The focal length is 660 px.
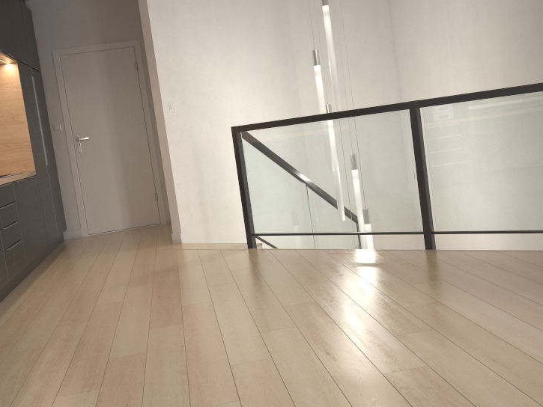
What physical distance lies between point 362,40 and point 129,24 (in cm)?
271

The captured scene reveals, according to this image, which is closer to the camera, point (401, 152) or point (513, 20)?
point (401, 152)

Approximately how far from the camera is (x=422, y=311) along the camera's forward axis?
3195mm

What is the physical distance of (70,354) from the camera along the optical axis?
324 centimetres

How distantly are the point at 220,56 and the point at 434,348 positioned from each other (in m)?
4.62

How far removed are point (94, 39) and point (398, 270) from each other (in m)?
4.86

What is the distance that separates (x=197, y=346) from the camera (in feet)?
10.2

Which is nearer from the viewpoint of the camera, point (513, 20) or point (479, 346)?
point (479, 346)

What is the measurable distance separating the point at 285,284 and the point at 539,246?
98.1 inches

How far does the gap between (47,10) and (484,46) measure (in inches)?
183

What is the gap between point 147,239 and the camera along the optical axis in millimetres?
6662

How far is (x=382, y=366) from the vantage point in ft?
8.49

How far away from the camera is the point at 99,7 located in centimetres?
734

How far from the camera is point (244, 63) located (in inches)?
275

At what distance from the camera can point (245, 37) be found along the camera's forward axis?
7.01 m

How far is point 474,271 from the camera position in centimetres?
381

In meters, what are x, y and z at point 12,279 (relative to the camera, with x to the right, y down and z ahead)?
(-1.98, 0.58, 5.03)

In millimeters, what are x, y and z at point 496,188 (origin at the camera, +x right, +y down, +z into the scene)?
(1402, -97, 4201)

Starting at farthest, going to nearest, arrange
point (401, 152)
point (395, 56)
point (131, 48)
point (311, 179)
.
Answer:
point (395, 56) > point (131, 48) > point (311, 179) > point (401, 152)

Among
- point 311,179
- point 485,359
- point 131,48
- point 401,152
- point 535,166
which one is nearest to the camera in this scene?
point 485,359

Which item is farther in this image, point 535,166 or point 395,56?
point 395,56

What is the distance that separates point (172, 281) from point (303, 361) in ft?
6.57

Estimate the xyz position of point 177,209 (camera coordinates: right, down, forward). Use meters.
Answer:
(-0.87, 0.06, 6.11)
